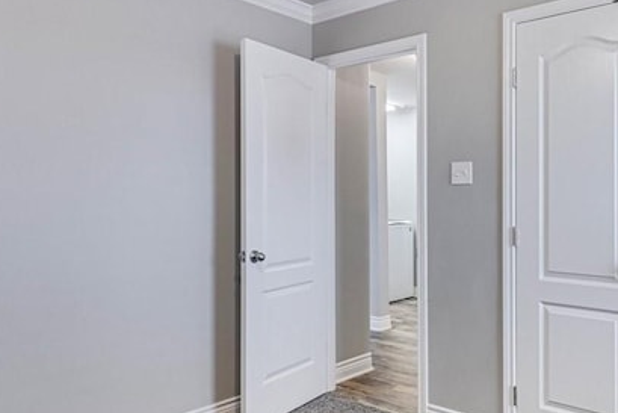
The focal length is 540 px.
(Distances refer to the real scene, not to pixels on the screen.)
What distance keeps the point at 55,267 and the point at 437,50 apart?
2.13m

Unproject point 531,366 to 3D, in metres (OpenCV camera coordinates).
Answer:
(1.07, 0.77, 2.48)

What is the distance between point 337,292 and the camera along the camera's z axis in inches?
144

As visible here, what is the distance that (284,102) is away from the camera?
3097 millimetres

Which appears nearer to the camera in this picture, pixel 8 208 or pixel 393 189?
pixel 8 208

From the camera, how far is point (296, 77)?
3.17 metres

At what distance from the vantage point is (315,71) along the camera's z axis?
3313 millimetres

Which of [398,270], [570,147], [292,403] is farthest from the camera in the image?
[398,270]

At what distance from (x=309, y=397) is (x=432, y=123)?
1.79 meters

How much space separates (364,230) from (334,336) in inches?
31.6

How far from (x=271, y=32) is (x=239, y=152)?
0.78m

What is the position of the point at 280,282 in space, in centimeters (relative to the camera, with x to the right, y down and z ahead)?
(-15, 43, 306)

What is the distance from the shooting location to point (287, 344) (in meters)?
3.13

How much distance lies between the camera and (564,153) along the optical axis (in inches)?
92.8

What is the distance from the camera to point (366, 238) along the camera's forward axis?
3.91m

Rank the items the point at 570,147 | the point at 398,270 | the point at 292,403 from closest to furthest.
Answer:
the point at 570,147 → the point at 292,403 → the point at 398,270

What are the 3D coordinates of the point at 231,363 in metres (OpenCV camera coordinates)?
(-0.43, 0.90, 3.14)

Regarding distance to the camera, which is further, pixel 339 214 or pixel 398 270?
pixel 398 270

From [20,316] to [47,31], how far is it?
122 centimetres

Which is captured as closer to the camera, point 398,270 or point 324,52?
point 324,52

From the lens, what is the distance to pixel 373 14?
3.17 metres

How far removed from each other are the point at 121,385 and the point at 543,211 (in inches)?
85.5

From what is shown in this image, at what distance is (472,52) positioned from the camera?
2702 mm
